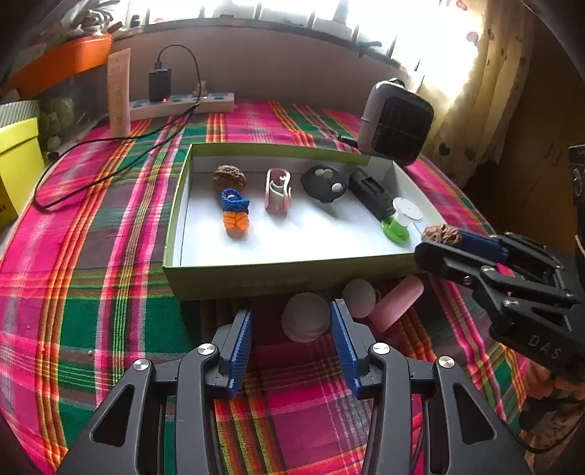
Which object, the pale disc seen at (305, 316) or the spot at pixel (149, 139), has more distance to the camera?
It would be the spot at pixel (149, 139).

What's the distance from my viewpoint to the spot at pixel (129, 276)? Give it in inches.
The depth is 5.0 inches.

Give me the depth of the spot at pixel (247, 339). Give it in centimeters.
The depth is 9.7 centimeters.

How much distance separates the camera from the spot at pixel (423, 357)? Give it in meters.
Roughly 0.134 meters from the viewpoint.

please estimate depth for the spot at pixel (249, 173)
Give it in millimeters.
Roughly 225 millimeters from the viewpoint.

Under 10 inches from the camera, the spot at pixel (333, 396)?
Yes.

